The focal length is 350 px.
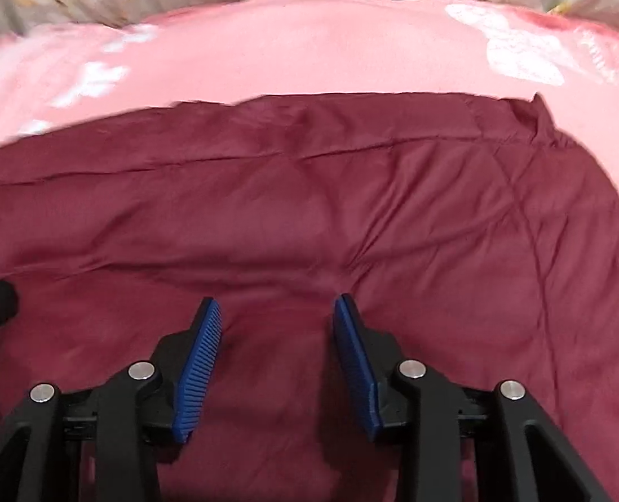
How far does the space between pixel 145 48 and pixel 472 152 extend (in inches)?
18.70

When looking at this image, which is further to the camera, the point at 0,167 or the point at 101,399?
the point at 0,167

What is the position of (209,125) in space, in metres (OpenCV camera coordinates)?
(-0.056, -0.071, 0.182)

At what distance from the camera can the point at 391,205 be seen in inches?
5.73

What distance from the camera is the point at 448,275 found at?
12.9cm

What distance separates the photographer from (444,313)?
122 mm

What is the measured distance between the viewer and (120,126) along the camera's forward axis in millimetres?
189

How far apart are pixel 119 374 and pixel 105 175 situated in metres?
0.13

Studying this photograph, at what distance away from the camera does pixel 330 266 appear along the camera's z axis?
0.456 ft

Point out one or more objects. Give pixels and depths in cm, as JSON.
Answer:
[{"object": "jacket", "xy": [304, 232], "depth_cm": 14.1}, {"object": "pink blanket", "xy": [304, 46], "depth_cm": 34.7}]

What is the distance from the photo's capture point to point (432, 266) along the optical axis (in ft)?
0.43

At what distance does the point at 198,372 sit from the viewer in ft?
0.28

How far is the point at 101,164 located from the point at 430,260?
17.8cm

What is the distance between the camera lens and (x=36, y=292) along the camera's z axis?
131mm

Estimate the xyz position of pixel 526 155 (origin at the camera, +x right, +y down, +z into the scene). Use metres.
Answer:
(0.119, -0.047, 0.155)

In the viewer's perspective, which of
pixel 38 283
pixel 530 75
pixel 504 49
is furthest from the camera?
pixel 504 49

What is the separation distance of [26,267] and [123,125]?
10.9cm

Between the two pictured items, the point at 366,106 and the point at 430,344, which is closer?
the point at 430,344
